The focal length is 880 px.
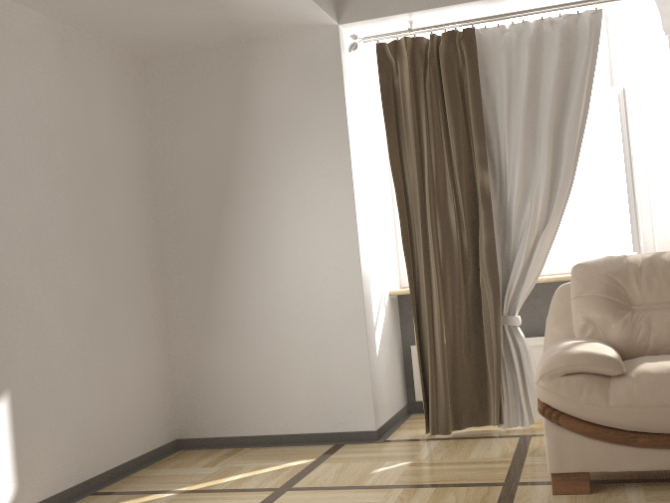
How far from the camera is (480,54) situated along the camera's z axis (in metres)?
4.86

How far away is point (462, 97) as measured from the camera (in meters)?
4.85

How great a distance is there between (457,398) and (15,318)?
2362 millimetres

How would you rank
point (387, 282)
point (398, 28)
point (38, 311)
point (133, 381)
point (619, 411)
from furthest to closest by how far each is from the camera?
point (387, 282)
point (398, 28)
point (133, 381)
point (38, 311)
point (619, 411)

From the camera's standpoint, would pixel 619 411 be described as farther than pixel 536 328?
No

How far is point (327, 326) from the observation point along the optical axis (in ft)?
16.1

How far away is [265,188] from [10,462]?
2.05 metres

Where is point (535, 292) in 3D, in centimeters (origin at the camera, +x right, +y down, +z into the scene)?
(124, 25, 548)

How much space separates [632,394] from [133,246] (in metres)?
2.78

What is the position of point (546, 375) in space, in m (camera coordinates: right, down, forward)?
(0.82, 0.48, 3.41)

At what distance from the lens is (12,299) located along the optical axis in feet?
12.5

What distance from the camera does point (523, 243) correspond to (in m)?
4.80

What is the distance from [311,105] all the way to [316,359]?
1.42m

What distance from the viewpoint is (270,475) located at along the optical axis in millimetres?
4218

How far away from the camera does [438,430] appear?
4.81 meters

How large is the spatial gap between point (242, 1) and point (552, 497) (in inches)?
106

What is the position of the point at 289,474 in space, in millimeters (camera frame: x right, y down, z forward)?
(-219, 1064, 4202)

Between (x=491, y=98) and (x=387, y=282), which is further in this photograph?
(x=387, y=282)

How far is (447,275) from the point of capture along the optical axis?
482 cm

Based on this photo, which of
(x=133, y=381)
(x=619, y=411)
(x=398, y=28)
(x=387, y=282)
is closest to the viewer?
(x=619, y=411)

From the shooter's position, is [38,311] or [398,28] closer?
[38,311]

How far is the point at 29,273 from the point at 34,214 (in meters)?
0.28

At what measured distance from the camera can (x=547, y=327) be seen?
162 inches
